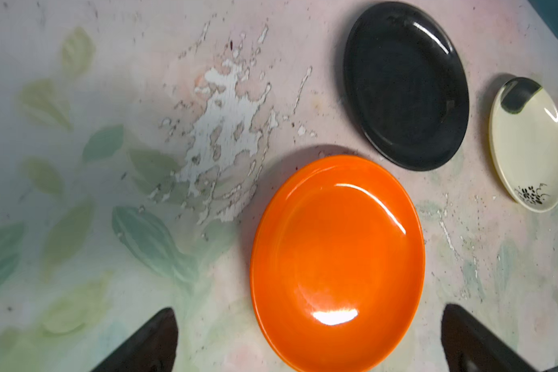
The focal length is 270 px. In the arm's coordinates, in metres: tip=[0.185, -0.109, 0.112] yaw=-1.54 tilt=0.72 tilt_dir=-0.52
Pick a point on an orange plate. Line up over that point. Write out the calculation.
Orange plate: pixel (338, 255)
Spot straight below the gripper: (241, 259)
Error right in the picture ≈ 0.074 m
Error up in the picture ≈ -0.002 m
Picture right, in the arm's axes = (cos(yaw), sin(yaw)) = (cos(-1.54), sin(-1.54)) = (0.031, -1.000)
Picture up, in the arm's axes = (-sin(yaw), cos(yaw)) = (1.000, 0.031)
Move = error right × picture right + error up × picture up = 0.074 × (0.031, -1.000) + (-0.002) × (1.000, 0.031) = (0.000, -0.074) m
New position = tip + move = (0.185, -0.109) + (0.000, -0.074) = (0.185, -0.183) m
Length of the move = √(0.000² + (-0.074)²) = 0.074 m
Lined up already (within 0.02 m)? 0.074 ≥ 0.02, so no
